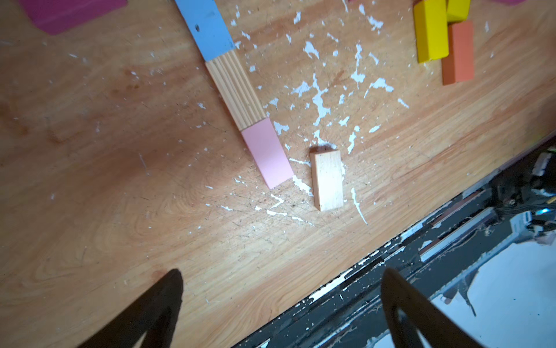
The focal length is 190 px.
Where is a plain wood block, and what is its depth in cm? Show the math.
Pixel: (327, 189)
Opposite edges: (325, 151), (330, 209)
Span in pixels = √((330 − 325)² + (209 − 151)²) = 58 px
Physical span ≈ 5.9 cm
Distance = focal length × physical span ÷ span in pixels = 190 × 5.9 ÷ 58 = 19.3 cm
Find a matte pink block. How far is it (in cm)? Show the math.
Pixel: (259, 135)
Opposite edges: (254, 124), (282, 182)
Span in pixels = √((282 − 254)² + (182 − 124)²) = 64 px
Physical span ≈ 5.9 cm
Distance = focal length × physical span ÷ span in pixels = 190 × 5.9 ÷ 64 = 17.5 cm
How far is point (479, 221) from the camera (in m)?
0.293
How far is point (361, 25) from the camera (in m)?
0.204
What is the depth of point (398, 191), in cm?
24.8
